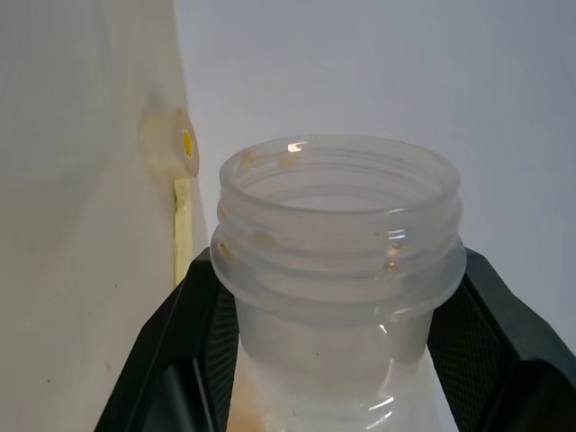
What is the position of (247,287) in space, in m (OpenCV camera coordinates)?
(-0.007, 0.014, 0.067)

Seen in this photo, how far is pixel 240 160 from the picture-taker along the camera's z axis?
0.282ft

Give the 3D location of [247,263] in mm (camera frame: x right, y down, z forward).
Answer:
(-7, 9, 67)

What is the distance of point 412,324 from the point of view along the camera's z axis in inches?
2.75

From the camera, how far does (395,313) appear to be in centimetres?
6.6

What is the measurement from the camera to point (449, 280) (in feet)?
0.237

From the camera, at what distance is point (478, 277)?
2.80 inches

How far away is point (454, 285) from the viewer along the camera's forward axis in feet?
0.240

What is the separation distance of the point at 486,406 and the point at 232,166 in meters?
0.071

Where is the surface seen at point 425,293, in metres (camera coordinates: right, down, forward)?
(0.027, 0.015, 0.069)

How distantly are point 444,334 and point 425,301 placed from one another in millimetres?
14

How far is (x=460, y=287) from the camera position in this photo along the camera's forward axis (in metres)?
0.072

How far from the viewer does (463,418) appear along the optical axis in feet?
0.235

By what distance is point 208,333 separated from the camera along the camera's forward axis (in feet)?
0.209

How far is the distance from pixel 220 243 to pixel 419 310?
0.040 meters
